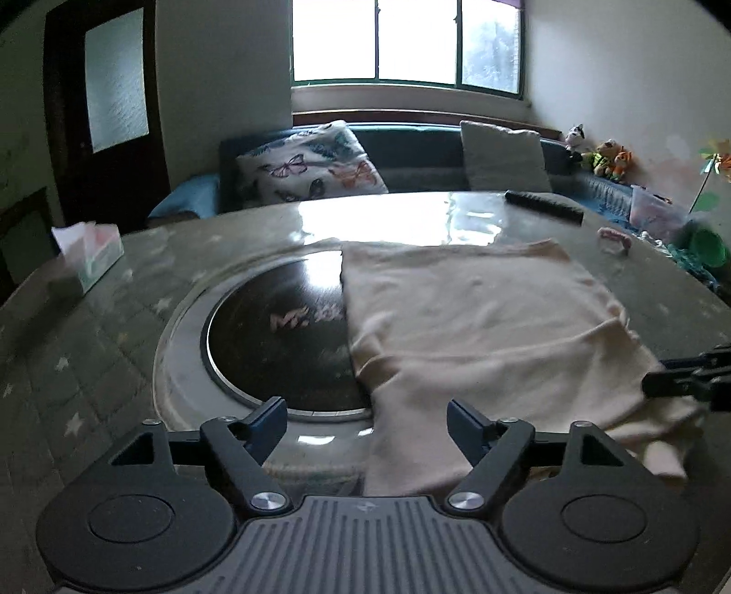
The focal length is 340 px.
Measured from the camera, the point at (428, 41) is 2.02 m away.
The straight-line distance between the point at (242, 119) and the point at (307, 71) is 0.93 m.
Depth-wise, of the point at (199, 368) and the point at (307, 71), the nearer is the point at (199, 368).
